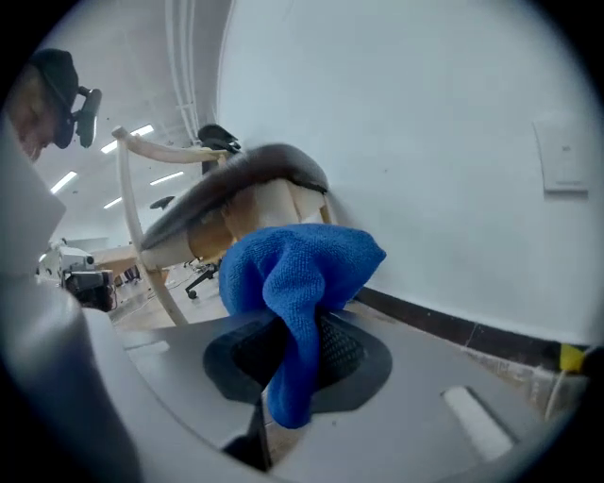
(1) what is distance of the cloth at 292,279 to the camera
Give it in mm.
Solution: 82 millimeters
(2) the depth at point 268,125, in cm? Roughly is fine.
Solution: 58 centimeters
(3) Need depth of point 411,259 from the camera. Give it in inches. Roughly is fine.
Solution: 11 inches
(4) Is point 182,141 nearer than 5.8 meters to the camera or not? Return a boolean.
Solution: true
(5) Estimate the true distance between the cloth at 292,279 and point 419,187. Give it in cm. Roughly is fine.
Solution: 28 centimeters
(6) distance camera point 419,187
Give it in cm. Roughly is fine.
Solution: 21 centimeters
